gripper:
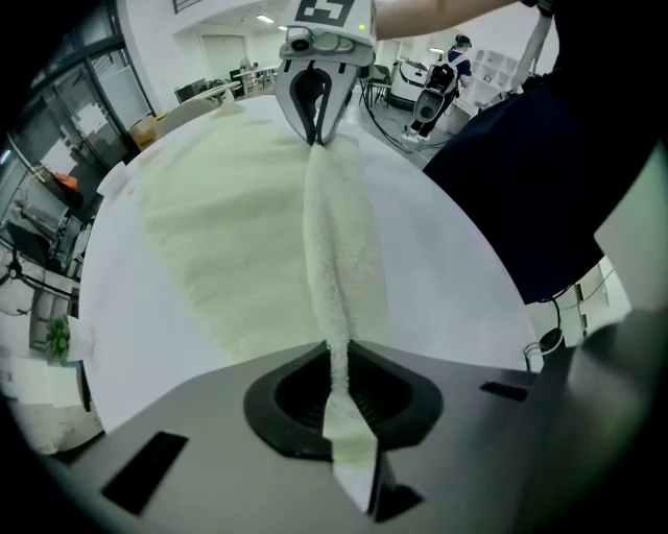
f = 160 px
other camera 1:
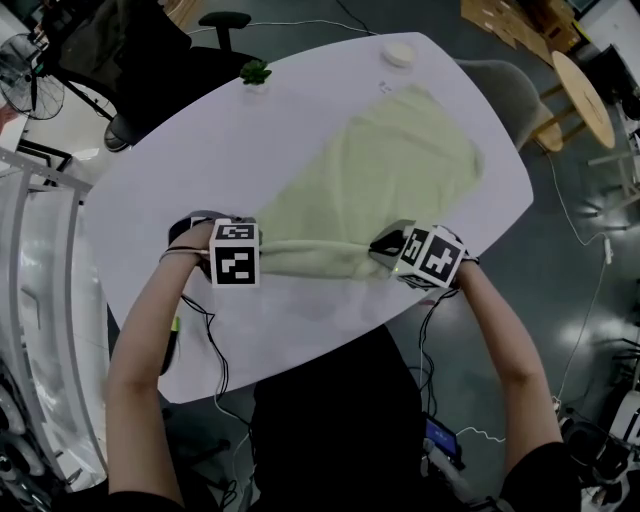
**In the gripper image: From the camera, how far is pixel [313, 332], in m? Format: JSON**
{"estimate_m": 0.123}

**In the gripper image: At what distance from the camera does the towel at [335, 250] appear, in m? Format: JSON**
{"estimate_m": 0.140}

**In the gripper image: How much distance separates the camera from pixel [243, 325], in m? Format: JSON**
{"estimate_m": 0.117}

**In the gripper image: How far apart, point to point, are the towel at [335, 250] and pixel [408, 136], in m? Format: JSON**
{"estimate_m": 2.427}

